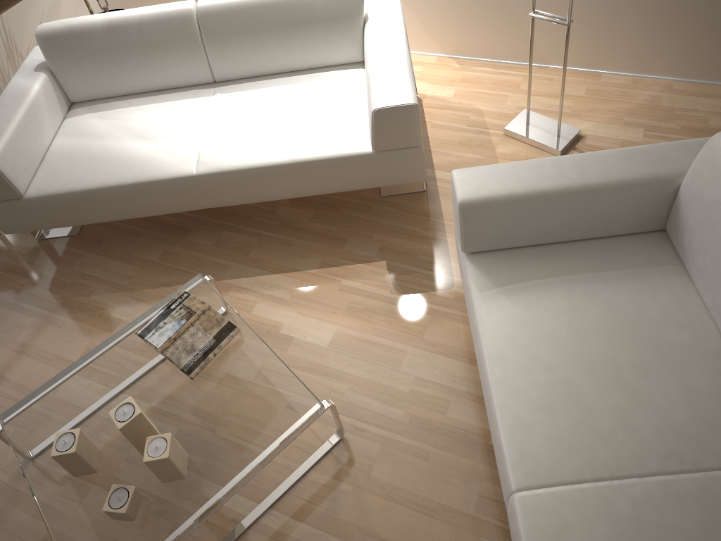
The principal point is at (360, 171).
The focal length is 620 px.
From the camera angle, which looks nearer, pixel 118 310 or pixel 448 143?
pixel 118 310

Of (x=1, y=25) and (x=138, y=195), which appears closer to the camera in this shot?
(x=138, y=195)

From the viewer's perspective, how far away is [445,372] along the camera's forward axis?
80.3 inches

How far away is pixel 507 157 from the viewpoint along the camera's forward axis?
2.75 m

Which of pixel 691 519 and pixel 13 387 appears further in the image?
pixel 13 387

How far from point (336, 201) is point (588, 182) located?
1.20 meters

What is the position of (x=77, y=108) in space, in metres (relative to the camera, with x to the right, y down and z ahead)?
(-1.30, -0.29, 2.83)

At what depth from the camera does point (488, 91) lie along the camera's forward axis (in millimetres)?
3124

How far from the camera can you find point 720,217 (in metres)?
1.57

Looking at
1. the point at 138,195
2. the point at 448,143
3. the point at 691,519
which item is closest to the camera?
the point at 691,519

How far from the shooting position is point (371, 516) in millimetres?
1749

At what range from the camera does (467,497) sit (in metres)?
1.75

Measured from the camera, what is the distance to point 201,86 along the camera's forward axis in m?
2.80

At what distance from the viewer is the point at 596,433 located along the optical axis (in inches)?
56.7

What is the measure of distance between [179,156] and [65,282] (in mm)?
748

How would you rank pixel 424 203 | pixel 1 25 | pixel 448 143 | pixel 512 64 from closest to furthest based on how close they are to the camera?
pixel 424 203 < pixel 448 143 < pixel 512 64 < pixel 1 25

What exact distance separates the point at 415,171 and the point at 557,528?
52.6 inches

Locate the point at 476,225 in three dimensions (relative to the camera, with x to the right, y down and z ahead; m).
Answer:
(0.34, 0.16, 1.83)

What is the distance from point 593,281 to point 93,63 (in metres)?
2.24

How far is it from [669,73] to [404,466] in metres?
2.22

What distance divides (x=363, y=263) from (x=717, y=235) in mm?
1254

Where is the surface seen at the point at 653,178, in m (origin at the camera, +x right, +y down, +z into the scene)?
(0.84, 0.02, 1.76)

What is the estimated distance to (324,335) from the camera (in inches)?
87.0
